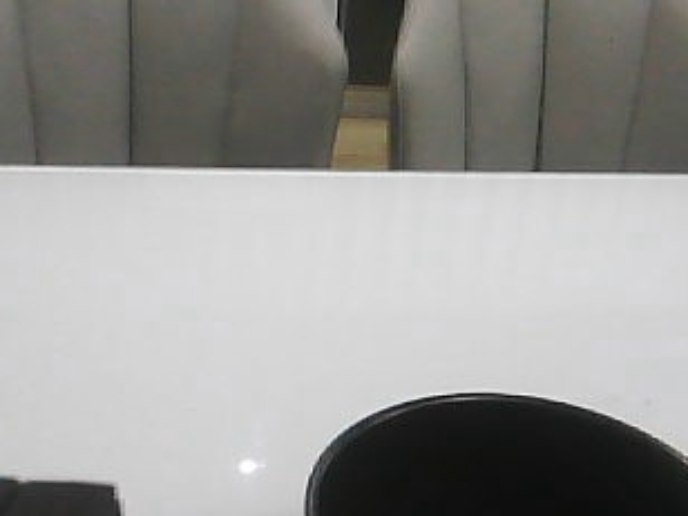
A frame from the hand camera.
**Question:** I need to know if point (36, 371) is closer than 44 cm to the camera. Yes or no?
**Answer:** No.

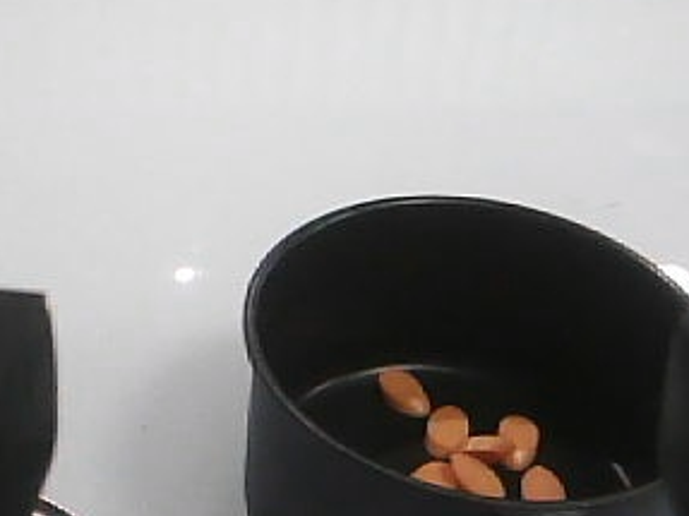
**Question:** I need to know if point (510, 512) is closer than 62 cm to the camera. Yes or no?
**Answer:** Yes.

